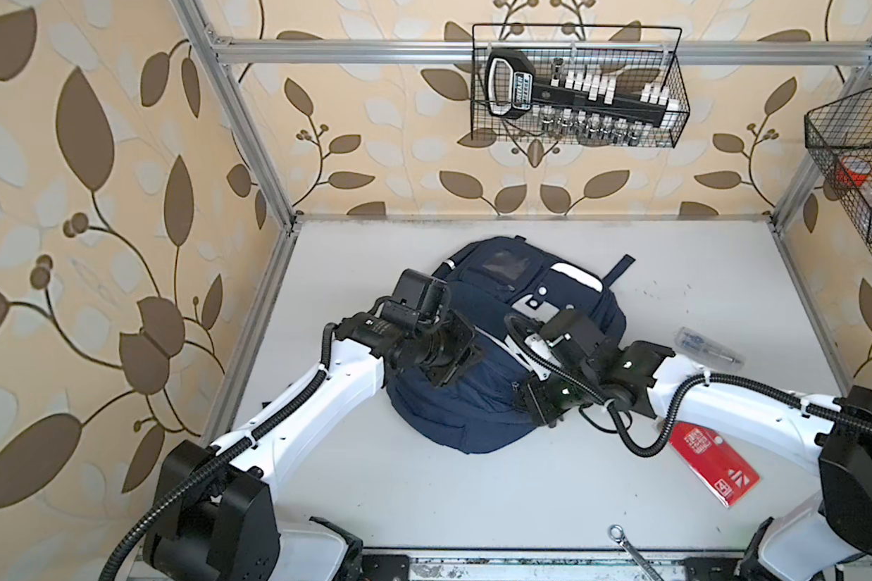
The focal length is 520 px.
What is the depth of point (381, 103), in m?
1.037
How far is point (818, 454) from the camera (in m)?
0.452
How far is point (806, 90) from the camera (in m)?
1.009
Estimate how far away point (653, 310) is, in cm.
107.0
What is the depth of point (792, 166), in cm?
115.2
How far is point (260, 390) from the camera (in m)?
0.966
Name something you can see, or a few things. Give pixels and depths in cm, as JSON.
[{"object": "black socket set holder", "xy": [513, 88], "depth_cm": 87.6}, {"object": "silver combination wrench", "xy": [617, 534], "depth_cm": 79.9}]
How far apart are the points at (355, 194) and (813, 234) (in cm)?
105.4
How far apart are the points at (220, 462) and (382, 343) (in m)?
0.200
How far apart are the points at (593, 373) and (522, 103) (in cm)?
49.5
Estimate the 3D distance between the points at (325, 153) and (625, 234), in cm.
70.2
